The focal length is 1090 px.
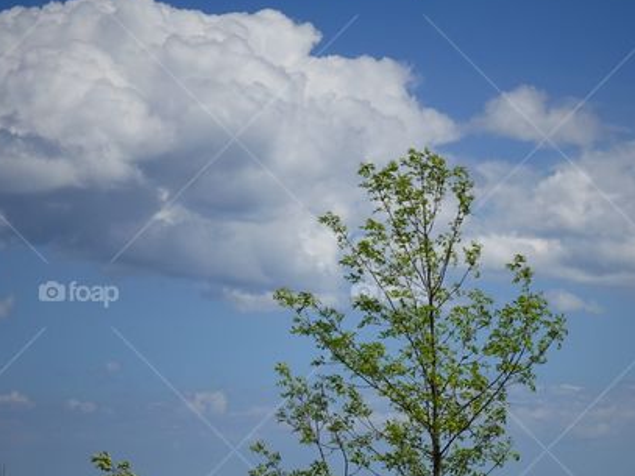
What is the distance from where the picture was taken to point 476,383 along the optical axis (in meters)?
12.3

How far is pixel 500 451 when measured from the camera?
12.3m

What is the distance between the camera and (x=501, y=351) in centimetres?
1240

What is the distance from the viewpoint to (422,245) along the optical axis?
1293 centimetres

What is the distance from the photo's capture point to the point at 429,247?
12920 millimetres

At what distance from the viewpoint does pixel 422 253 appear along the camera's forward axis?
1291cm

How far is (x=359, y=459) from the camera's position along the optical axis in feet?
40.9

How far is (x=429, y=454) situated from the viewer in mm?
12343

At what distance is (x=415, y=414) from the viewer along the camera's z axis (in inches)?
483
